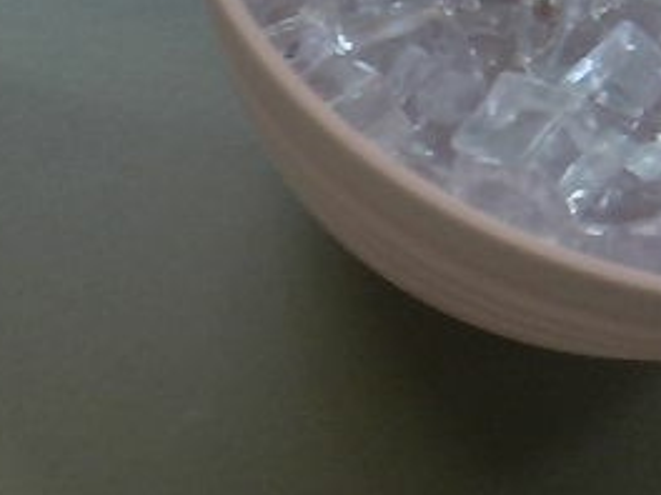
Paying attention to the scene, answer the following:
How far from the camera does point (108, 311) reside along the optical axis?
25.5cm

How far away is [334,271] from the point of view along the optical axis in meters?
0.27

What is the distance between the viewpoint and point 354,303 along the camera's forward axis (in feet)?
0.87

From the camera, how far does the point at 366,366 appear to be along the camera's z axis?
0.848 feet

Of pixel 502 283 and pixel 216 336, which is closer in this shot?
pixel 502 283

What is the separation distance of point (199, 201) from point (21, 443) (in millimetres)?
71

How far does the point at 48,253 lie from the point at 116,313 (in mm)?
22

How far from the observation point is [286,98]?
192mm

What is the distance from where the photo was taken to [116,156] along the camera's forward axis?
0.28 m

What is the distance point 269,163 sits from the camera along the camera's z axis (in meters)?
0.28

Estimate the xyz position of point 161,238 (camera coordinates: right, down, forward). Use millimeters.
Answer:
(-39, -2, 266)

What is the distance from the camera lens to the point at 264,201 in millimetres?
276

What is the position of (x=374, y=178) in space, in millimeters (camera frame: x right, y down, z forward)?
(7, -11, 185)

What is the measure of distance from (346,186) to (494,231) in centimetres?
3.1

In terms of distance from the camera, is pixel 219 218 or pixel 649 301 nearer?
pixel 649 301

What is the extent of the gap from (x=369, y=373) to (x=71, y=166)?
3.36 inches
